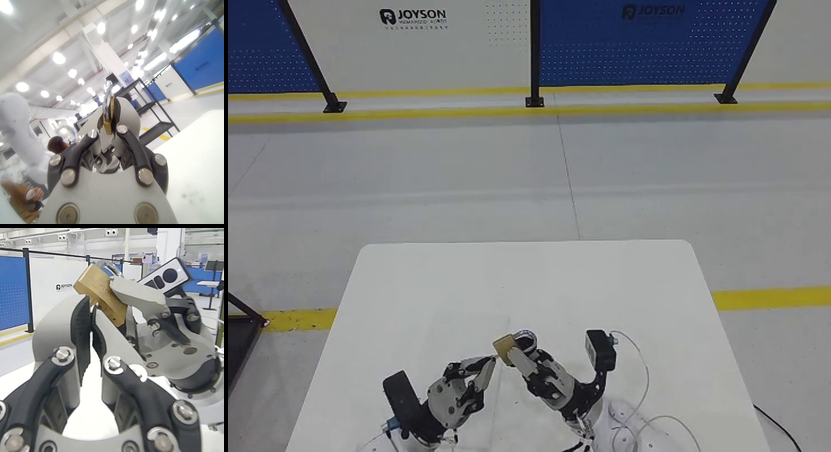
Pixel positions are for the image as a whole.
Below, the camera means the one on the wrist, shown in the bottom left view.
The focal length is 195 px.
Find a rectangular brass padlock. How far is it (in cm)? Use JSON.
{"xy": [99, 293], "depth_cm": 14.0}
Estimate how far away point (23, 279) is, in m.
2.611
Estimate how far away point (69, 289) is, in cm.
343.2
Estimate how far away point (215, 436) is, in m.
0.369
